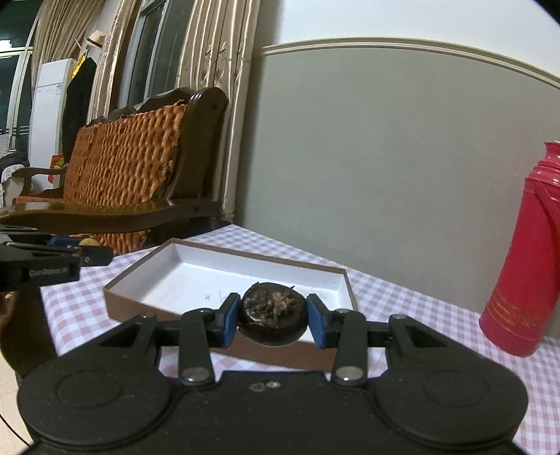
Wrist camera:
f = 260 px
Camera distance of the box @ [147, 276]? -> Its depth is about 38.6 centimetres.
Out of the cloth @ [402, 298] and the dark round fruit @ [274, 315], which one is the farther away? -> My answer is the cloth.
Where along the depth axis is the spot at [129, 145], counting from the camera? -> 81.9 centimetres, roughly.
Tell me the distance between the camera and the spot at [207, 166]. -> Maybe 72.8 centimetres.
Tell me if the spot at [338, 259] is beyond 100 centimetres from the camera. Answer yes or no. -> No
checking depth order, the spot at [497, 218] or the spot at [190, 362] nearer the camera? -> The spot at [190, 362], by the look of it.
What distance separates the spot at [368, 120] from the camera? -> Close to 52.8 centimetres.
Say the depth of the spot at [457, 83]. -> 37.8 centimetres, roughly.
